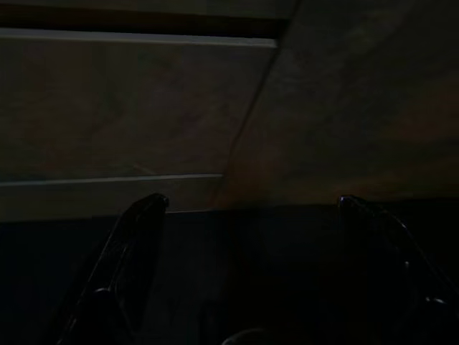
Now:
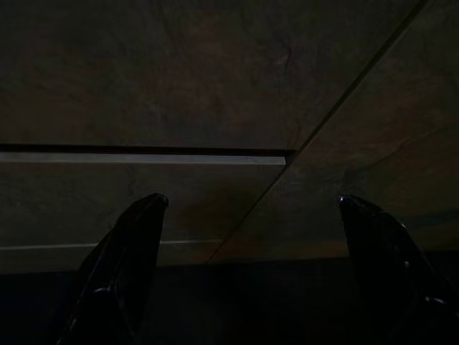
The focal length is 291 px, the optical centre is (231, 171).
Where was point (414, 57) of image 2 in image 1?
out of view
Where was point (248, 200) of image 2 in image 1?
[240, 109]
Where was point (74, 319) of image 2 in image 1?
on the gripper
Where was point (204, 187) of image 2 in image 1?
[190, 86]
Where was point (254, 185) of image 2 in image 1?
[244, 83]
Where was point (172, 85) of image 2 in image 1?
out of view
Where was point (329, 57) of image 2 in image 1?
out of view
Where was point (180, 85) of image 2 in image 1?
out of view
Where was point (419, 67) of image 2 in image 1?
out of view
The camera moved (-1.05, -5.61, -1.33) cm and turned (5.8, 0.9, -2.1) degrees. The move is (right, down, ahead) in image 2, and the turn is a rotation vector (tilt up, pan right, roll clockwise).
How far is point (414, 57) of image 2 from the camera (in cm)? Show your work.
Same point in image 1: out of view, so can't triangulate
Estimated depth ≈ 12.7 cm
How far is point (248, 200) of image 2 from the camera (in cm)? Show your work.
Same point in image 1: (240, 109)
Lens distortion: small
Corrected for the turn = (240, 109) rotated by (-5.8, -0.9, 2.1) degrees = (237, 140)
Parallax in y = 140 - 200 = -60 px
Pixels from centre = 140 - 171 = -31 px
Depth = (focal length · move down - pixels from centre · move ahead) / parallax = (291 · (-5.61) - (-31) · (-1.33)) / (-60) = (-1632.51 - 41.23) / (-60) = -1673.74 / (-60) = 27.9 cm
